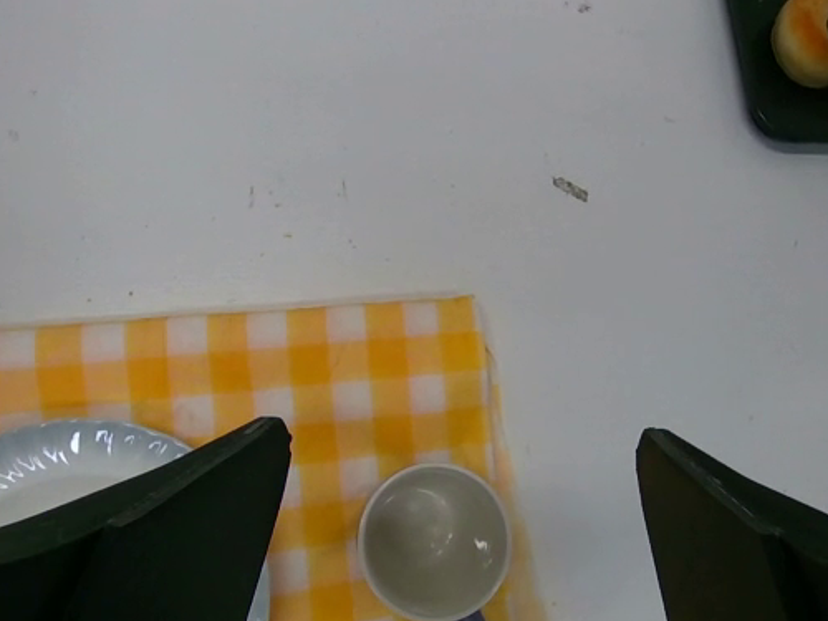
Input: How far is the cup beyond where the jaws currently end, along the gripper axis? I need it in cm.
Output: 9.1 cm
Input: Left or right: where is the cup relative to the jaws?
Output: Left
